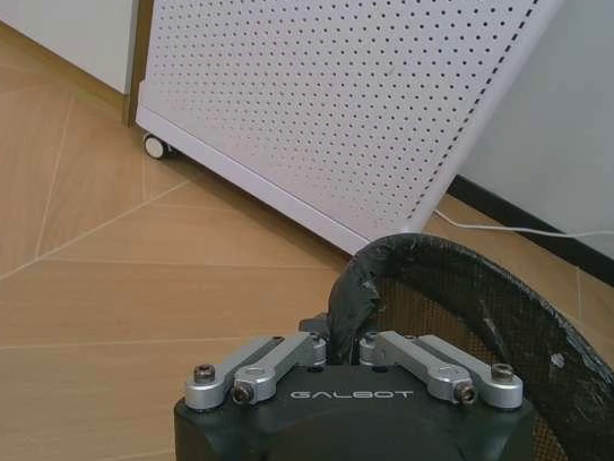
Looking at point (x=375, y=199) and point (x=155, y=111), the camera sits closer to point (x=375, y=199).
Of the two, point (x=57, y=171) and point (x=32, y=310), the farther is point (x=57, y=171).
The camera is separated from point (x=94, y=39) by 83.4 centimetres.
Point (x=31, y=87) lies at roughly 91.5 centimetres from the camera.
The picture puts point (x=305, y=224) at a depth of 75.5 centimetres.
